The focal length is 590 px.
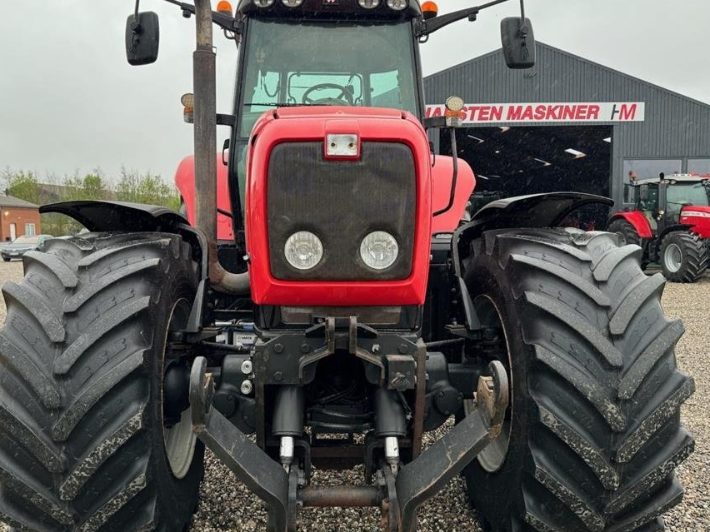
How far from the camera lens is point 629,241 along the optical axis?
1506 centimetres

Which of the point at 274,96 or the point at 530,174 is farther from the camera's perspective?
the point at 530,174

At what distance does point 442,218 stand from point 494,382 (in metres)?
2.04

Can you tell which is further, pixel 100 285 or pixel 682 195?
pixel 682 195

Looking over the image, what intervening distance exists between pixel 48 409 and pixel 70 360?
0.17 m

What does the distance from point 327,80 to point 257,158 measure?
5.00 feet

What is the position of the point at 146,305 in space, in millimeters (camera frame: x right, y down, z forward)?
(-729, 137, 2033)

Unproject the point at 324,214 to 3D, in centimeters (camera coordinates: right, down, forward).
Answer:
(-10, -18, 202)

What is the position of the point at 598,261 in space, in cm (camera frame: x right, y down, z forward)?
(92, -2, 229)

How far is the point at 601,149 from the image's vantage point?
22.0 metres

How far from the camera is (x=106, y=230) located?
2.69 meters

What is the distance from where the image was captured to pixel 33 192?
52423 mm

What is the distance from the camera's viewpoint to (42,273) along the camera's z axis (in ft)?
7.12

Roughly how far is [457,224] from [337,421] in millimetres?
1819

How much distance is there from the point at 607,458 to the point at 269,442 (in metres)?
1.16

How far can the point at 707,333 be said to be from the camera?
7.85 metres

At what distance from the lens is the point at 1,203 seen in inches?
1539

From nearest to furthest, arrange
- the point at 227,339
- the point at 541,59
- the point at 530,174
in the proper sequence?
the point at 227,339 → the point at 541,59 → the point at 530,174

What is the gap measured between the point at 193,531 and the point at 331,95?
2.38 meters

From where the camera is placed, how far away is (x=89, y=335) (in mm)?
1924

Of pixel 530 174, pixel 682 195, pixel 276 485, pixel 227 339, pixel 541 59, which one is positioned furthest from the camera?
pixel 530 174

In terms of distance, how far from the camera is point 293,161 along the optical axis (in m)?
2.00

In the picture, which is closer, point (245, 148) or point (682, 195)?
point (245, 148)
